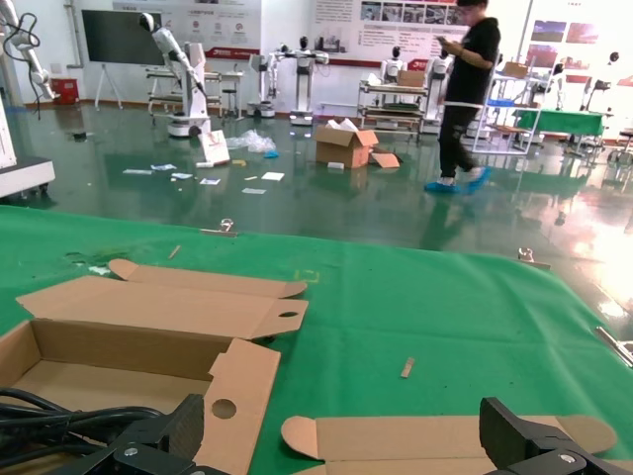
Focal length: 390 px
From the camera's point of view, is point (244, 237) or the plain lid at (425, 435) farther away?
Point (244, 237)
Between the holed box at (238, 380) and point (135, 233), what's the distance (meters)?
About 0.5 m
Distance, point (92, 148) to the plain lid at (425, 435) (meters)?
About 4.6 m
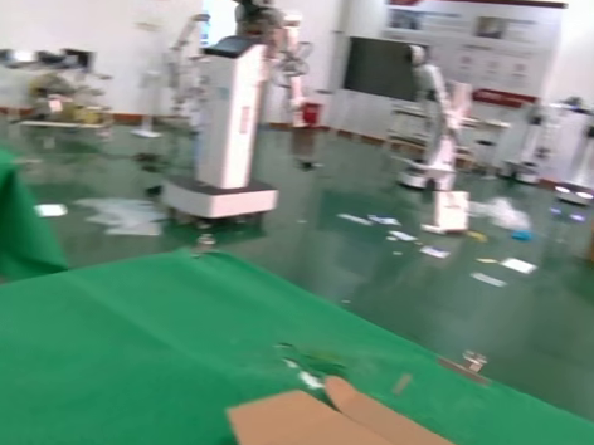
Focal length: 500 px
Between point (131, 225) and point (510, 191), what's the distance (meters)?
About 4.0 m
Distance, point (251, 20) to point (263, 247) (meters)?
About 1.3 m
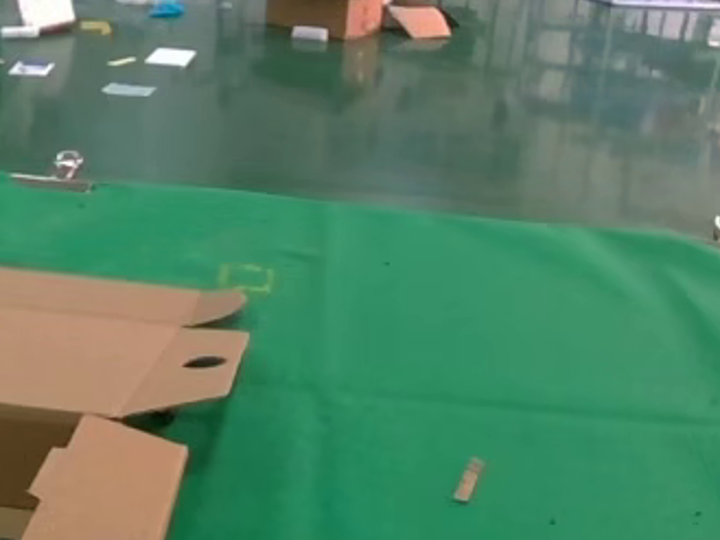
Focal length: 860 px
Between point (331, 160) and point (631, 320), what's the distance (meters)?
About 2.2 m
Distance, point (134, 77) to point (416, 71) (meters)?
About 1.2 m
